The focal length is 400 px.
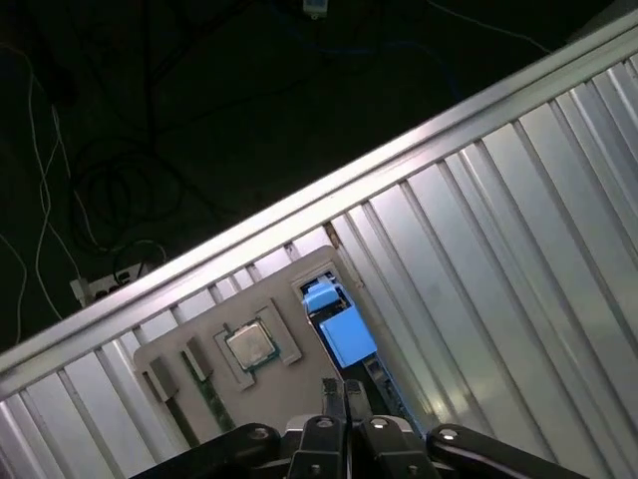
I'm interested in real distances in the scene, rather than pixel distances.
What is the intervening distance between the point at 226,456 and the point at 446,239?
0.999ft

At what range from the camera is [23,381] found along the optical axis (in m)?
0.36

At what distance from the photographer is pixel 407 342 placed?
0.36 m

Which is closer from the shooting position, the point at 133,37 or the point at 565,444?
the point at 565,444

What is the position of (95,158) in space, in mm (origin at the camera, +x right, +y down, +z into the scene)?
(-678, -262, 1184)

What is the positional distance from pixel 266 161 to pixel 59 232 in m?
0.67

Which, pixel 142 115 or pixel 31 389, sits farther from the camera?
pixel 142 115

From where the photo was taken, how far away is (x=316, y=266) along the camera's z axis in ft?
1.15

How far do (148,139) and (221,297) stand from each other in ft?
3.26

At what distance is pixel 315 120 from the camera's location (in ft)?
3.87

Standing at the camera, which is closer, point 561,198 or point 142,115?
point 561,198

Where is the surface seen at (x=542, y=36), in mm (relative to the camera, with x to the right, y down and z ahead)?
(684, -636, 1191)

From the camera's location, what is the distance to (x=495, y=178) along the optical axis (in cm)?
36.3

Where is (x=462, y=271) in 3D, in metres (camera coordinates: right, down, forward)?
(0.132, 0.025, 0.362)

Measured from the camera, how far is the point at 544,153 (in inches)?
14.27

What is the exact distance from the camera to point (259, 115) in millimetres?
1176

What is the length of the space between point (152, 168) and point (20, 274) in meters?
0.52

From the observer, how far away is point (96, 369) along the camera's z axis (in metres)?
0.36

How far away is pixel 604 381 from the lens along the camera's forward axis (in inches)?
14.36

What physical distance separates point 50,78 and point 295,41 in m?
0.75

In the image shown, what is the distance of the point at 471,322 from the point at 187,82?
1118 mm
